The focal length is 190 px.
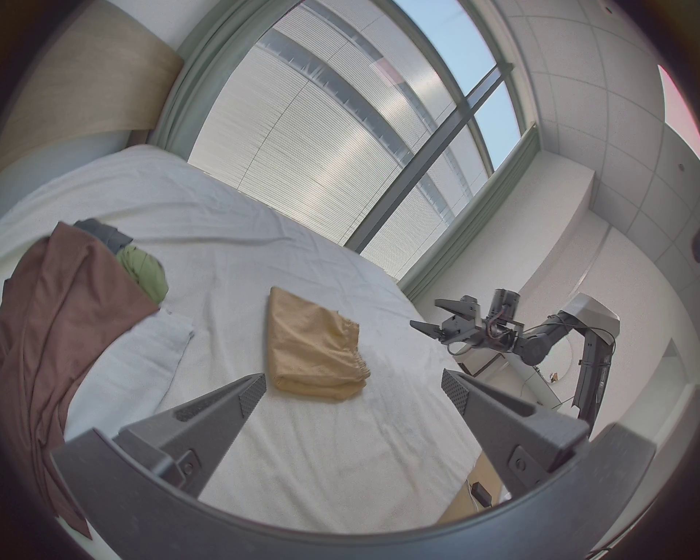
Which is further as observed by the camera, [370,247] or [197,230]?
[370,247]

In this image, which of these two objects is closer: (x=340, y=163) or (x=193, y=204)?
(x=193, y=204)

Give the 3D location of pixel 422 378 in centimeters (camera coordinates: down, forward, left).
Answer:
(35.6, 61.5, -26.5)

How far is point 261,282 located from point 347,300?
356 millimetres

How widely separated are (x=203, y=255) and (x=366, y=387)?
52.6cm

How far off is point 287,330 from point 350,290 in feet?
1.619

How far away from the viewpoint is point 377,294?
1.062 m

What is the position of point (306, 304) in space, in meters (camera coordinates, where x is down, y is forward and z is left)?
(0.062, 0.493, 0.115)

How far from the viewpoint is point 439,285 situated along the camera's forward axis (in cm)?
208.4

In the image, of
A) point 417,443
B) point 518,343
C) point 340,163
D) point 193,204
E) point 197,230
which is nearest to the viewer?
point 518,343

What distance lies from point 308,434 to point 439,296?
2.087 meters

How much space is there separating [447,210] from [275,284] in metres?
1.823

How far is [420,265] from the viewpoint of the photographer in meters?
1.890

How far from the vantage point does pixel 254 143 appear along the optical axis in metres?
0.884

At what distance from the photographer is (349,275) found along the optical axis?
3.277 feet

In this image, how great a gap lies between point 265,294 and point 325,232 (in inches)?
42.64

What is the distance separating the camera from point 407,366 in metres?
0.621

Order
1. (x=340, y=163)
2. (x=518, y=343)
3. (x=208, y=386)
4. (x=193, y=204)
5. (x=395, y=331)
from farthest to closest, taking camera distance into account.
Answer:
(x=340, y=163) > (x=395, y=331) > (x=193, y=204) > (x=518, y=343) > (x=208, y=386)

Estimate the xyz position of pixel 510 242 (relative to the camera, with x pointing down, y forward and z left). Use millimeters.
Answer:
(-419, 1648, -1746)

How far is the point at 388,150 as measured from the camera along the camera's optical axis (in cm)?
123.1

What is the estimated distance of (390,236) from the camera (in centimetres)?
163.7

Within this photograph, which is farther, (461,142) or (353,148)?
(461,142)

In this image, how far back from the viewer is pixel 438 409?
518mm
